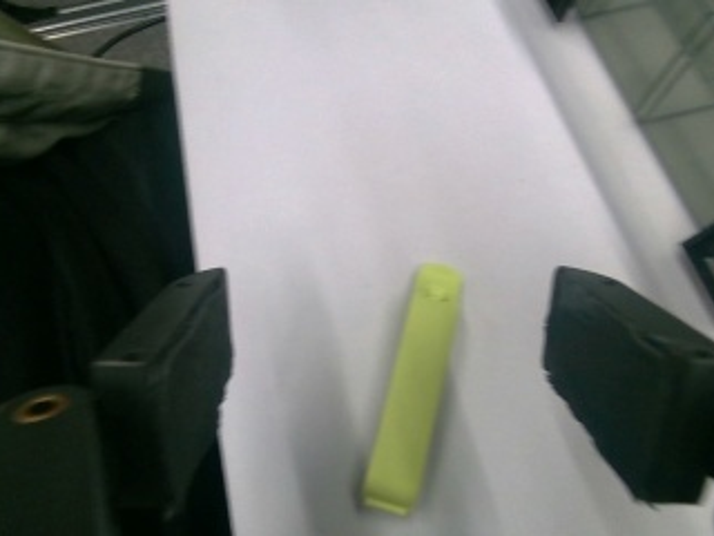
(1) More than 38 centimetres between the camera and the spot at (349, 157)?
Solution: No
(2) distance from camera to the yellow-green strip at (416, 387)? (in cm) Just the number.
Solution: 13.0
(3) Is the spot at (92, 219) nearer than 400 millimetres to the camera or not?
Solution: Yes
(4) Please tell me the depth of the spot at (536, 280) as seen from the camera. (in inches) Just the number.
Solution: 5.7
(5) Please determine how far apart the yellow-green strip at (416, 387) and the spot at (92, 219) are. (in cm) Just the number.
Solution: 19.4
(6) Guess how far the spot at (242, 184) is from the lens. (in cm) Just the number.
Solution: 16.1
